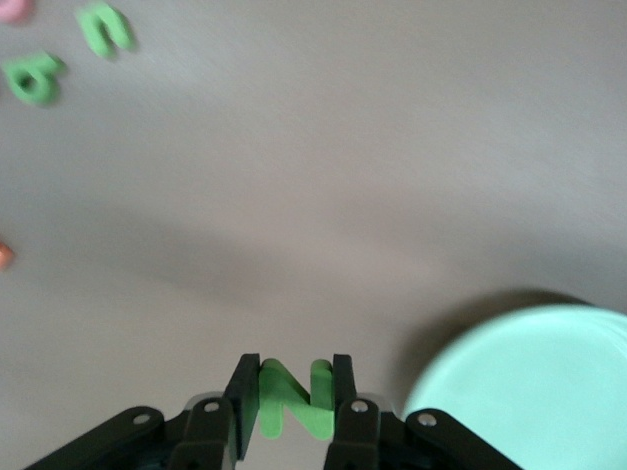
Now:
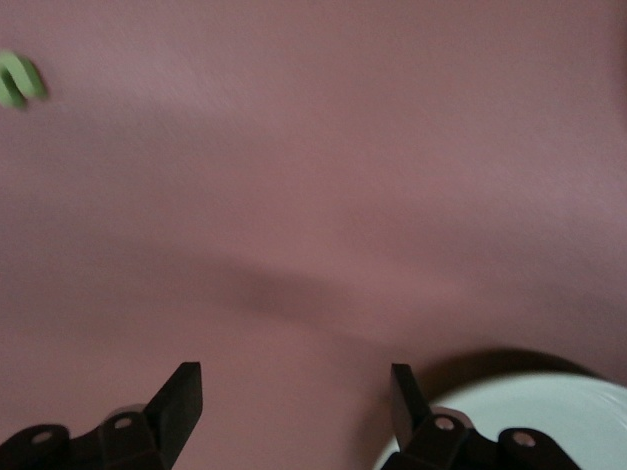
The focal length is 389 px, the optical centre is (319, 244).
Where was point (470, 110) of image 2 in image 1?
[521, 81]
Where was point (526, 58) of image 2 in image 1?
[574, 35]
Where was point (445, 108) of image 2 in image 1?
[499, 78]
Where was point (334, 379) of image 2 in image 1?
[384, 318]
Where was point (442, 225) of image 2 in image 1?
[489, 182]
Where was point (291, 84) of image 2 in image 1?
[365, 51]
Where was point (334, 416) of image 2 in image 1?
[382, 351]
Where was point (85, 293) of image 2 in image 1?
[163, 237]
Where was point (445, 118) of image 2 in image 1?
[499, 87]
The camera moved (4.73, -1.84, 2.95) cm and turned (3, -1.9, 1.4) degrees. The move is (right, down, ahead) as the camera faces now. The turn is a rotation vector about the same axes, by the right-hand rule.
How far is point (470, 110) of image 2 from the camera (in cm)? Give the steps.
In image 1: (521, 81)
Lens distortion: small
Without the rotation = (521, 81) rotated by (-3, 1.9, -1.4) degrees = (529, 97)
Disparity in x = 529 − 470 = 59 px
Pixels from centre = 529 − 319 = 210 px
Depth = (focal length × move right − pixels from centre × move ahead) / disparity = (389 × 4.73 − 210 × 2.95) / 59 = (1839.97 − 619.5) / 59 = 1220.47 / 59 = 20.7 cm
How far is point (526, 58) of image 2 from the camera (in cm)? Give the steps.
In image 1: (574, 35)
Lens distortion: small
Without the rotation = (574, 35) rotated by (-3, 1.9, -1.4) degrees = (581, 50)
Disparity in x = 581 − 526 = 55 px
Pixels from centre = 581 − 319 = 262 px
Depth = (focal length × move right − pixels from centre × move ahead) / disparity = (389 × 4.73 − 262 × 2.95) / 55 = (1839.97 − 772.9) / 55 = 1067.07 / 55 = 19.4 cm
